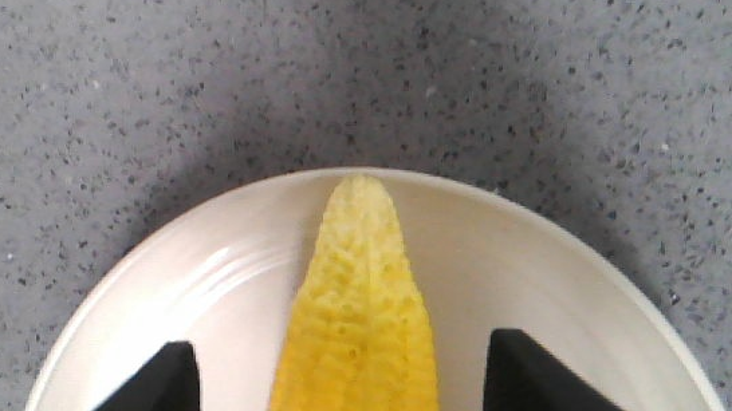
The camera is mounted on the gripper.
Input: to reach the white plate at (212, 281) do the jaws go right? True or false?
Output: False
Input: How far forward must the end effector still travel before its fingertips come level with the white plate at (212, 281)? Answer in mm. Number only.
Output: 63
